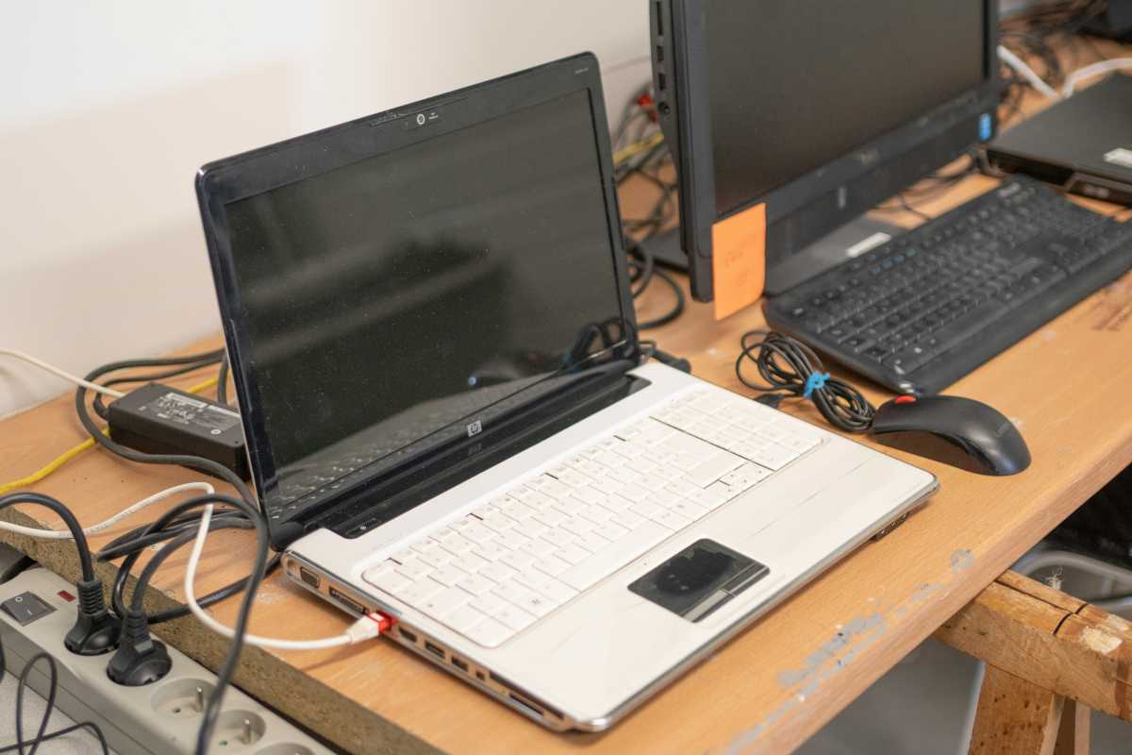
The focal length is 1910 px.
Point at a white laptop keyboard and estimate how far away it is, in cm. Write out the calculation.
Location: (590, 514)
Opposite edges: (407, 602), (793, 419)
Size in the image = √((793 - 407)² + (602 - 419)²) = 427 px
Real size ≈ 26.9 cm
Distance from the camera = focal length × real size / size in the image = 1910 × 26.9 / 427 = 120.3 cm
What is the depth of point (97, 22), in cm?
134.7
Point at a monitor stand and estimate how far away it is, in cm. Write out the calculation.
Location: (800, 260)
Opposite edges: (656, 260), (905, 228)
Size in the image = √((905 - 656)² + (260 - 228)²) = 251 px
Real size ≈ 21.0 cm
Distance from the camera = focal length × real size / size in the image = 1910 × 21.0 / 251 = 159.8 cm
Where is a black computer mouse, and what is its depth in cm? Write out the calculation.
Location: (952, 432)
Opposite edges: (876, 413), (1029, 453)
Size in the image = √((1029 - 876)² + (453 - 413)²) = 158 px
Real size ≈ 10.6 cm
Distance from the camera = focal length × real size / size in the image = 1910 × 10.6 / 158 = 128.1 cm
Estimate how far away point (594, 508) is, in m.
1.202
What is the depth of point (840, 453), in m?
1.255
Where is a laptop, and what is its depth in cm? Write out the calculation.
Location: (508, 405)
Opposite edges: (259, 151), (724, 637)
Size in the image = √((724 - 259)² + (637 - 151)²) = 673 px
Real size ≈ 42.7 cm
Distance from the camera = focal length × real size / size in the image = 1910 × 42.7 / 673 = 121.2 cm
